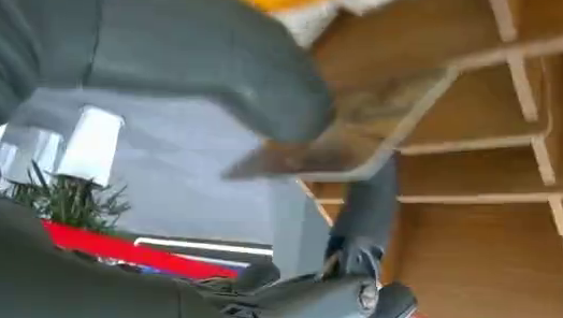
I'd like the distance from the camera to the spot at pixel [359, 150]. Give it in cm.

12.8 cm.

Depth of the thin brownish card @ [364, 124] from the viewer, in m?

0.137 m.

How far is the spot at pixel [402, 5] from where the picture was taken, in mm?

153 mm.

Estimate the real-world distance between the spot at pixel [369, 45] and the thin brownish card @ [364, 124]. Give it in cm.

3.5 cm.

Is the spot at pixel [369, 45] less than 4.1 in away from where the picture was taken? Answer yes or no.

No.

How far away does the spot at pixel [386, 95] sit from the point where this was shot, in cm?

14.2 cm.

